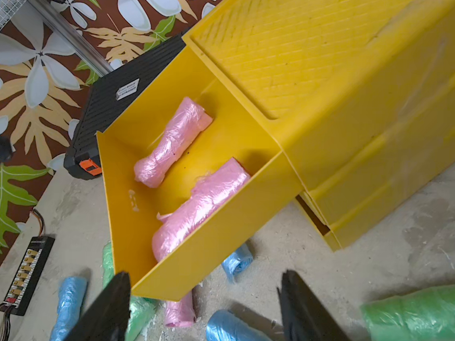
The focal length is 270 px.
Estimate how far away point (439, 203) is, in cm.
28.8
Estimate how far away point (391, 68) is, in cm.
16.2
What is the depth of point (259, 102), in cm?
18.9
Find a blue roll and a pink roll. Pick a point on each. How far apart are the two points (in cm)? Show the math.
Blue roll: at (243, 256), depth ≈ 33.6 cm
Pink roll: at (190, 120), depth ≈ 28.6 cm
Gap in the image plane ≈ 16.8 cm
Depth gap = 33.6 - 28.6 = 5.0 cm
Distance = sqrt(gap in the image plane^2 + depth gap^2) = sqrt(16.8^2 + 5.0^2) = 17.5 cm
